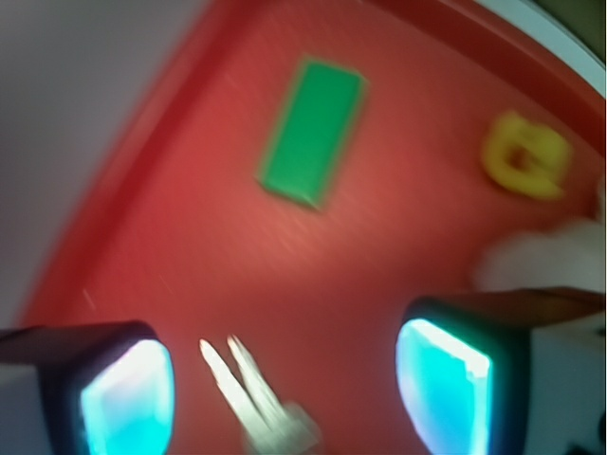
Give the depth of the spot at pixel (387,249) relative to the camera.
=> 152 mm
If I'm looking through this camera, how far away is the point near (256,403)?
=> 155 mm
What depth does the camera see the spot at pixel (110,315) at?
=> 166 mm
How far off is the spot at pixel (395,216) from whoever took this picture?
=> 153 mm
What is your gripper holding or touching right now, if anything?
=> Nothing, as far as I can see.
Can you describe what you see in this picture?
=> A blurry view of a red tray-like surface holding a green rectangular block, a yellow curved object with a hole, a pale two-pronged object and something whitish at the right, with my two glowing blue-green gripper fingers at the bottom.
